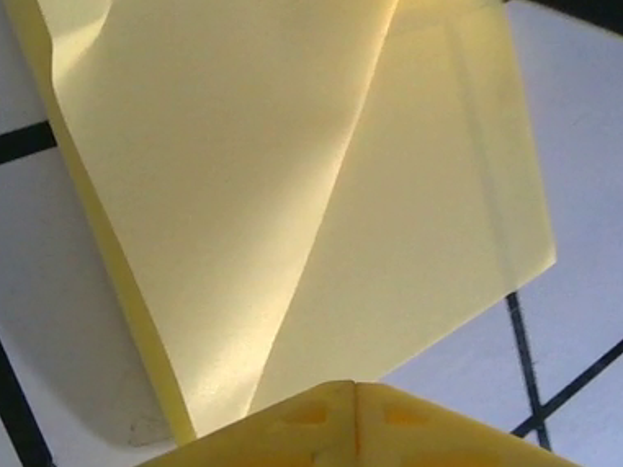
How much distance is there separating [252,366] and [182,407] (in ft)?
0.045

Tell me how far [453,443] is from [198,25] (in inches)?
2.88

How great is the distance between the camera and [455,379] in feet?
0.473

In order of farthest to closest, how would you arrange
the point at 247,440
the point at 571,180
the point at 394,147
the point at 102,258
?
the point at 571,180
the point at 394,147
the point at 102,258
the point at 247,440

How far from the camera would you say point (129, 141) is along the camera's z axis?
3.95 inches

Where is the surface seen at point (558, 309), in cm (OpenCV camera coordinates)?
(6.2, 1.9, 16.0)

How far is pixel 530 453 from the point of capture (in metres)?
0.072

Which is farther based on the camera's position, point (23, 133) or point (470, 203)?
point (470, 203)

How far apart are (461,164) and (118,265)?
0.074 meters

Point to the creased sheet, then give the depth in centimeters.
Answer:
(244,111), 11.0 centimeters

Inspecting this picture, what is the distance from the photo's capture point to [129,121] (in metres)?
0.100

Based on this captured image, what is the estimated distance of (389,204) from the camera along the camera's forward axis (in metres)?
0.128

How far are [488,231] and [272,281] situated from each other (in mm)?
54

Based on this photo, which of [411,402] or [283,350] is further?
[283,350]

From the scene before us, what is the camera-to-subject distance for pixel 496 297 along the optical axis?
0.148 meters

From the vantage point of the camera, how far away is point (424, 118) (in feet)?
0.428

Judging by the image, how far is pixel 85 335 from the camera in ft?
0.332

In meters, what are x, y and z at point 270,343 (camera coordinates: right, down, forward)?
(-0.007, 0.020, 0.118)
